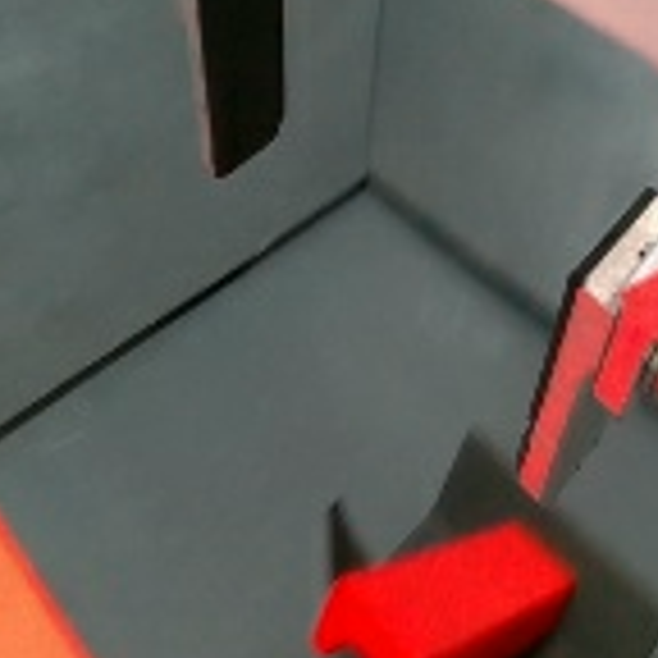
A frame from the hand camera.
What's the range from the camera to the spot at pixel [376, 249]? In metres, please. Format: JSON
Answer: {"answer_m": 0.536}
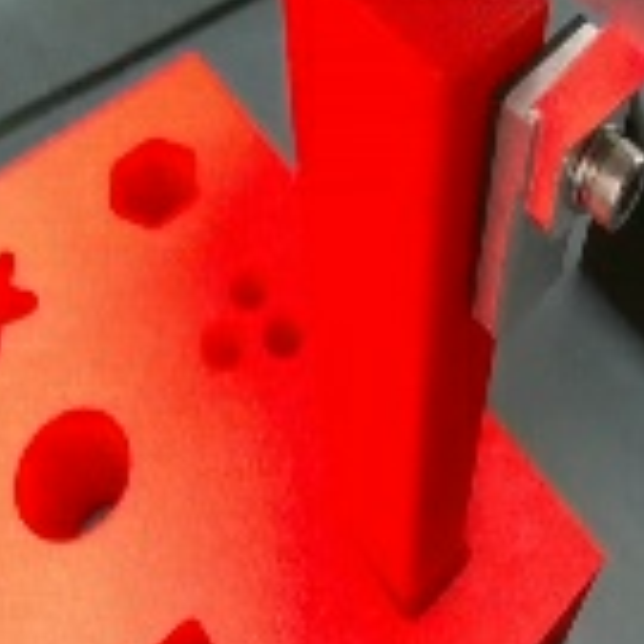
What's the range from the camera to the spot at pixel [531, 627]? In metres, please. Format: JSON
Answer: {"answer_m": 0.206}
